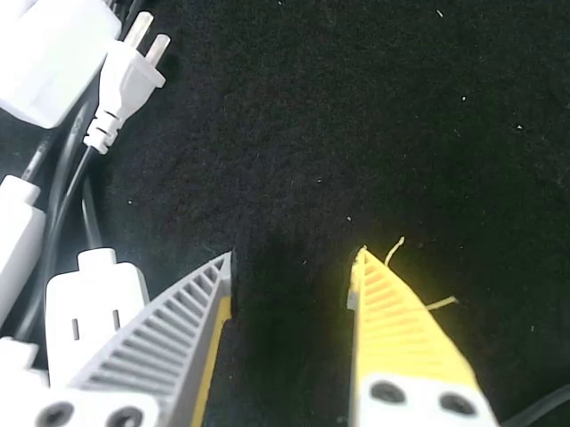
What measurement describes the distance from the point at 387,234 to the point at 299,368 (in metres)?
0.060

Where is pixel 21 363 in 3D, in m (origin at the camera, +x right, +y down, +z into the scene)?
(-0.079, 0.048, 0.126)

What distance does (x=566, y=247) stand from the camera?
162mm

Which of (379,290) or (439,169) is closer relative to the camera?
(379,290)

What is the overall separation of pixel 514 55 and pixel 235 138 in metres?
0.132

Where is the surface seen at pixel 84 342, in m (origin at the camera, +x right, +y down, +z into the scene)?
(-0.057, 0.040, 0.121)

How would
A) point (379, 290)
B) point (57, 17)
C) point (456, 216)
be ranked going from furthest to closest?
1. point (456, 216)
2. point (57, 17)
3. point (379, 290)

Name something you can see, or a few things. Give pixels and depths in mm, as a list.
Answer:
- white outlet socket (92,306): 125 mm
- loose white plug (128,82): 145 mm

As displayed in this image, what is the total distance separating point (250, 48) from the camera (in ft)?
0.566

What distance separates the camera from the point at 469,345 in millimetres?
150

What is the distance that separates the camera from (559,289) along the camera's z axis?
15.8cm

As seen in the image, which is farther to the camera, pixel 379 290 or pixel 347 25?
pixel 347 25

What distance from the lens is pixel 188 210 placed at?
0.503 feet

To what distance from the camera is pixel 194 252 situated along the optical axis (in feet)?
0.491

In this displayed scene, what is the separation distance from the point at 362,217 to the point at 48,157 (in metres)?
0.118

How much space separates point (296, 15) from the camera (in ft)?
0.586

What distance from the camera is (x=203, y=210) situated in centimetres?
15.4

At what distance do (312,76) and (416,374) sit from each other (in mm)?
127
